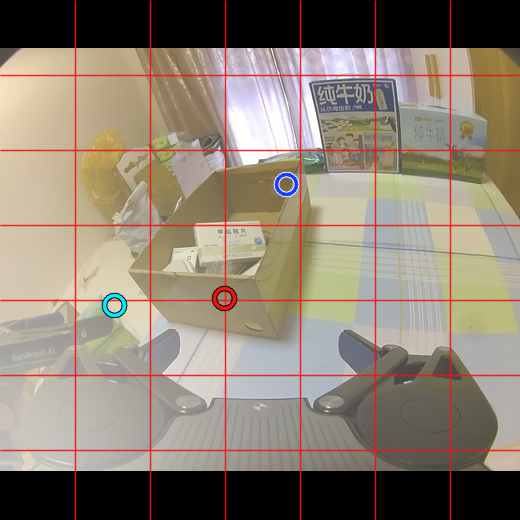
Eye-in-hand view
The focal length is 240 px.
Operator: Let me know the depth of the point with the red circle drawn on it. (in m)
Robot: 0.298 metres
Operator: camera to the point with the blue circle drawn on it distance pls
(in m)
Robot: 0.510 metres
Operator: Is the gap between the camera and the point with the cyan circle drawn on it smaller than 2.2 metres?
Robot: Yes
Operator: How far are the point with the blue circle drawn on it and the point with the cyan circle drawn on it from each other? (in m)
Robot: 0.918 metres
